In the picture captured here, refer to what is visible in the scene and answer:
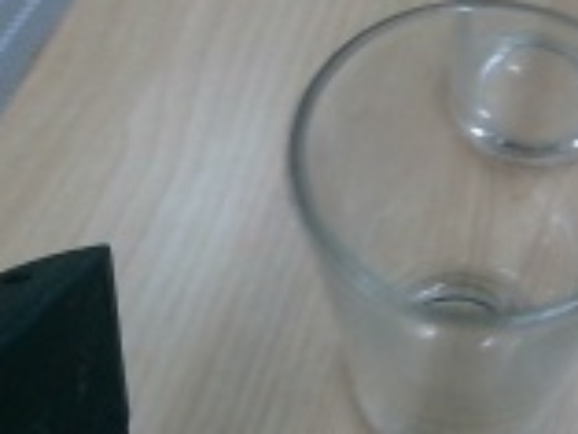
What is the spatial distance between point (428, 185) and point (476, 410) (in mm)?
58

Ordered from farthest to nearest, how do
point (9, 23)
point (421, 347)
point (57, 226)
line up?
1. point (9, 23)
2. point (57, 226)
3. point (421, 347)

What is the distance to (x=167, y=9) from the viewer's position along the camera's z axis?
0.298 m

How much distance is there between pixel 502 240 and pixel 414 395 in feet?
0.207

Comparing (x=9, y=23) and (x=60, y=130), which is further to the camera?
(x=9, y=23)

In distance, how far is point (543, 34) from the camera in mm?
151

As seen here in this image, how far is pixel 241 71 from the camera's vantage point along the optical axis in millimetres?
280

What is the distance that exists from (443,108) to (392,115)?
13 millimetres

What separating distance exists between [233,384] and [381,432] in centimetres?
4.6

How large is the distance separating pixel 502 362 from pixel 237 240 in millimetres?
127

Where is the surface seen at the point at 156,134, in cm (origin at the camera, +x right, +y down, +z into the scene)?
(-4.2, -2.7, 27.2)

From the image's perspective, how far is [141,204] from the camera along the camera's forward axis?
0.260 metres

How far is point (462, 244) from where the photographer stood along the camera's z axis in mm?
211

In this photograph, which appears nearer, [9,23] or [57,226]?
[57,226]

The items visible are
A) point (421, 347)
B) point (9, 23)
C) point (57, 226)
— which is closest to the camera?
point (421, 347)

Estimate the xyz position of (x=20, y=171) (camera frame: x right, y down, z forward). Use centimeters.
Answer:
(-8.5, -1.4, 27.3)

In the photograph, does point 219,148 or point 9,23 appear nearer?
point 219,148

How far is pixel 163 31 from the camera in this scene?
29.4 centimetres

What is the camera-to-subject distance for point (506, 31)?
0.498 feet

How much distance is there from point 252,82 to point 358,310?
0.154m

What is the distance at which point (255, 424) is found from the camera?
220 mm

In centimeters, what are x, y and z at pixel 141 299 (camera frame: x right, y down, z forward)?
(-4.2, 2.5, 24.4)

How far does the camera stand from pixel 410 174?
0.610 feet
